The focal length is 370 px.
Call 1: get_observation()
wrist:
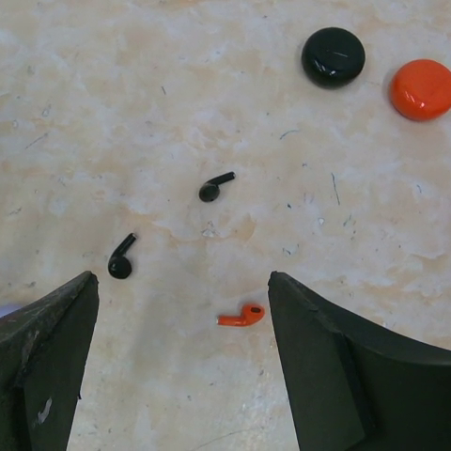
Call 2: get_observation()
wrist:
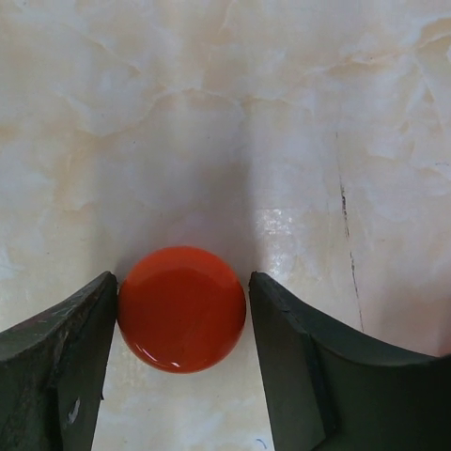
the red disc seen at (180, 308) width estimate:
46 mm
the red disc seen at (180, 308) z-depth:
131 mm
